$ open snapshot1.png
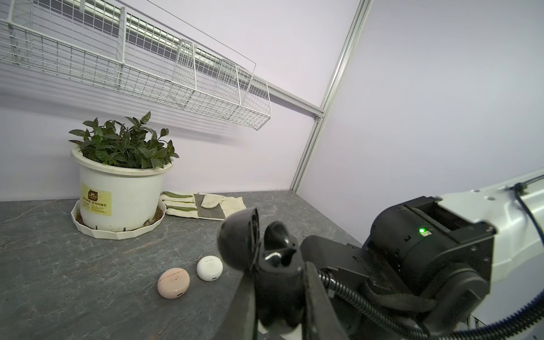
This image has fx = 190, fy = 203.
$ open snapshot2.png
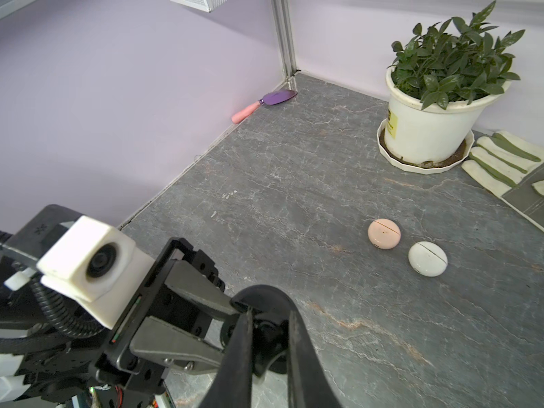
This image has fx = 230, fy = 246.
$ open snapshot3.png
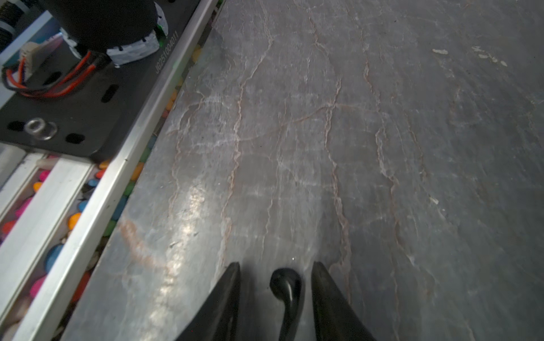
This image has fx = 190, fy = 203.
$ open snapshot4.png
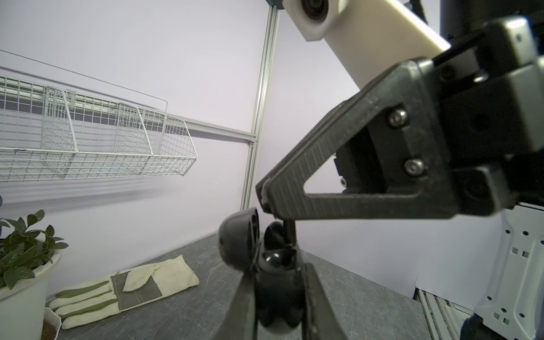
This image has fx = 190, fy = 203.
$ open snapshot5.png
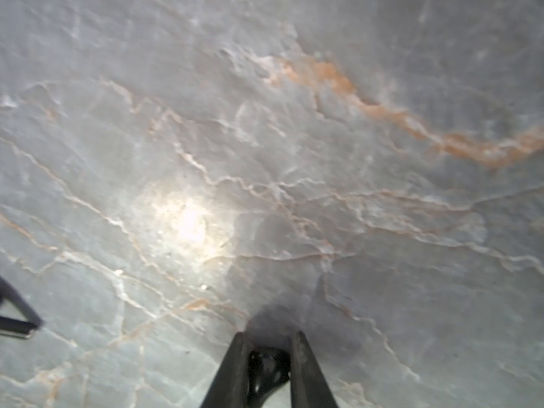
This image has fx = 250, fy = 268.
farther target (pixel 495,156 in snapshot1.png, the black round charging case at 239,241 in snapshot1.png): Pixel 495,156 in snapshot1.png
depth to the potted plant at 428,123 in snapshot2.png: 36.8 cm
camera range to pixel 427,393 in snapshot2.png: 29.7 cm
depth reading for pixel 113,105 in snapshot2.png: 46.7 cm
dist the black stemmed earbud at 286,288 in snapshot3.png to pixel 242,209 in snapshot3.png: 4.6 cm
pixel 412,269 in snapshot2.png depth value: 36.9 cm
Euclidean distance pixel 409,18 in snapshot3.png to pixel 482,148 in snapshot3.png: 15.9 cm
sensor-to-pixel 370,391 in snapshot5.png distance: 9.9 cm
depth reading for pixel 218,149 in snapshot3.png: 13.1 cm
